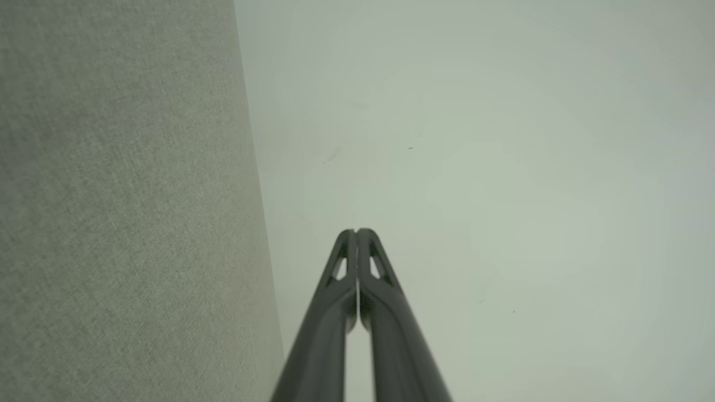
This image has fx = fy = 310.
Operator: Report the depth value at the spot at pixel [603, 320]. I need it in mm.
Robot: 794 mm.
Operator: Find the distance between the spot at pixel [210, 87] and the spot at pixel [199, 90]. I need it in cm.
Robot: 2.1 cm.
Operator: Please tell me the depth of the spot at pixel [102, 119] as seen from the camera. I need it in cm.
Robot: 13.9 cm.
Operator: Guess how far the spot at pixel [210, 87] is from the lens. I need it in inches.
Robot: 9.6 in.
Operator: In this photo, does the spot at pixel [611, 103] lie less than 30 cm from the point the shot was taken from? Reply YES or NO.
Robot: NO.
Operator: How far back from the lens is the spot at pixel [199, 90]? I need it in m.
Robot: 0.224 m.
